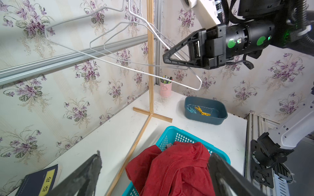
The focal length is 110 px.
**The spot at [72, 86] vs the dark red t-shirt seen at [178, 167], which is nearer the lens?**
Of the spot at [72, 86] and the dark red t-shirt seen at [178, 167], the camera is closer to the dark red t-shirt seen at [178, 167].

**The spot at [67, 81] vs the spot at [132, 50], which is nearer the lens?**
Of the spot at [67, 81] and the spot at [132, 50], the camera is closer to the spot at [67, 81].

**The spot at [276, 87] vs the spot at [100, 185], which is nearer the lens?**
Of the spot at [276, 87] and the spot at [100, 185], the camera is closer to the spot at [100, 185].

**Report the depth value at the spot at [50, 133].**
The spot at [50, 133] sits 474 millimeters from the camera.

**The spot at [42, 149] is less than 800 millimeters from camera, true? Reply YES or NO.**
YES

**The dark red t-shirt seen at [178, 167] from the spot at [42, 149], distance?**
A straight line from the dark red t-shirt seen at [178, 167] to the spot at [42, 149] would be 569 millimeters long.

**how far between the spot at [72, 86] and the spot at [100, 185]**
The spot at [72, 86] and the spot at [100, 185] are 406 millimeters apart.

